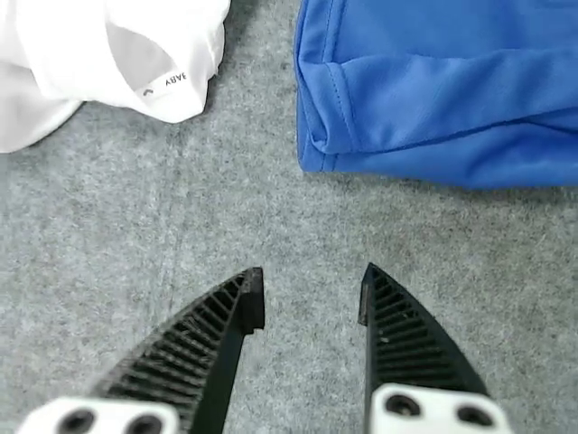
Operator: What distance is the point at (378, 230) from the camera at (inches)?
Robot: 8.5 inches from the camera.
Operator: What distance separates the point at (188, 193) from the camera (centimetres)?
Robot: The depth is 21.9 centimetres.
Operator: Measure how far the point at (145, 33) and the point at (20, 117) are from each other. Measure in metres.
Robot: Close to 0.088 metres.
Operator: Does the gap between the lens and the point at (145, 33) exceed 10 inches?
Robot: No
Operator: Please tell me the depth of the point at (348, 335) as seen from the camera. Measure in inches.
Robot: It's about 8.5 inches away.
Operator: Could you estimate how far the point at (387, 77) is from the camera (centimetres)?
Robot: 19.8 centimetres, roughly.
